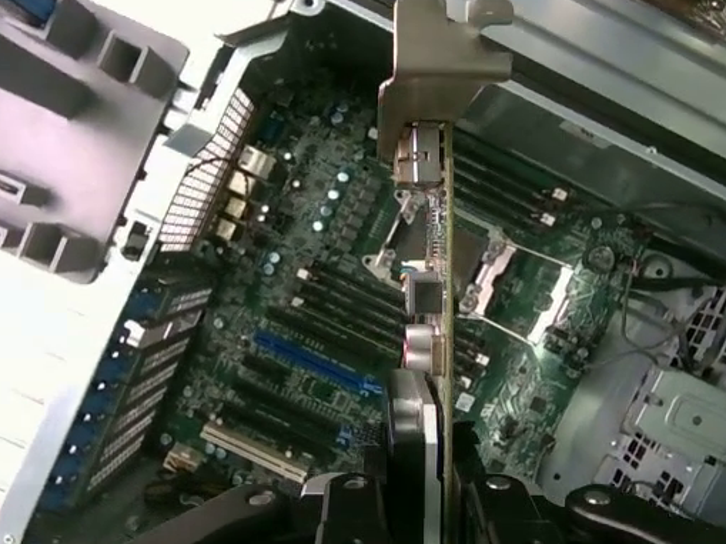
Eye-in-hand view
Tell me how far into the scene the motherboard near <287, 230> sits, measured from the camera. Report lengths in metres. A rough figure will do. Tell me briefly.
The distance between the lens and the motherboard near <287, 230> is 0.43 metres.
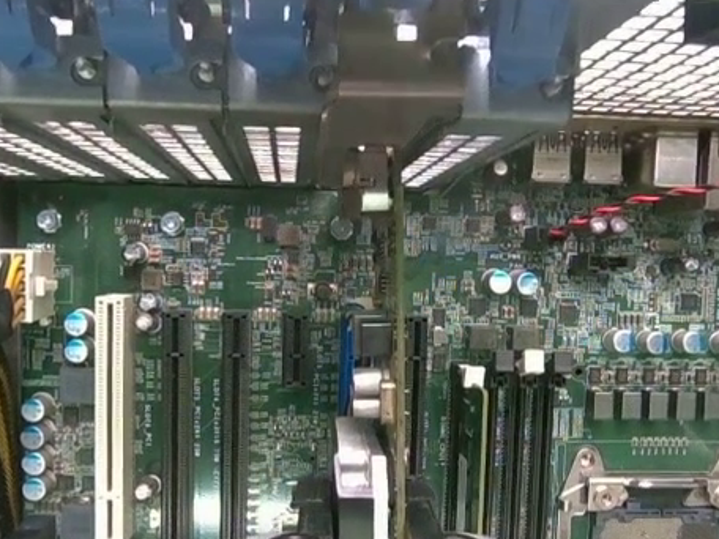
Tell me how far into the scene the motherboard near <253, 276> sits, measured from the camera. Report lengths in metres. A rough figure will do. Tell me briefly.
The distance between the lens and the motherboard near <253, 276> is 0.22 metres.
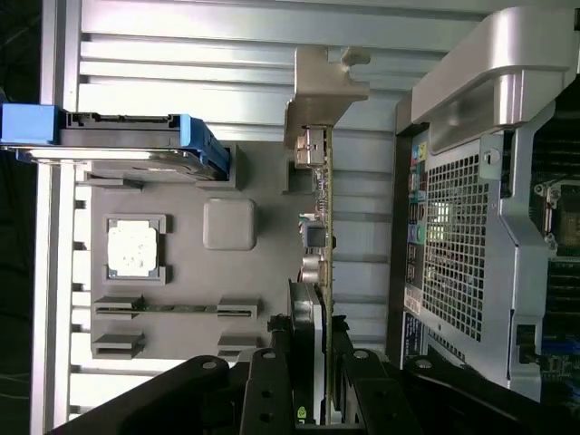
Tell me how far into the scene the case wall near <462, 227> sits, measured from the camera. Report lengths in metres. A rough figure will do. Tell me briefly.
The distance between the lens and the case wall near <462, 227> is 0.23 metres.
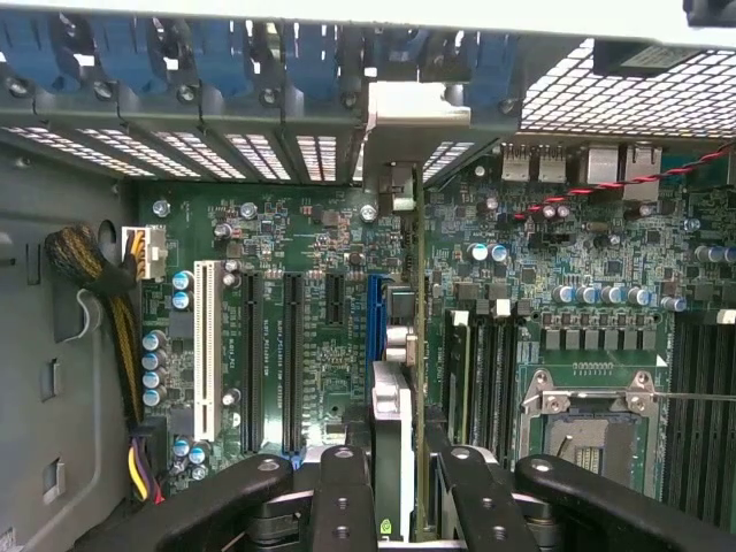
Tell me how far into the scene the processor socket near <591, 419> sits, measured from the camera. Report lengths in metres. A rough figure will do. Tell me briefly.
The distance between the lens and the processor socket near <591, 419> is 0.24 metres.
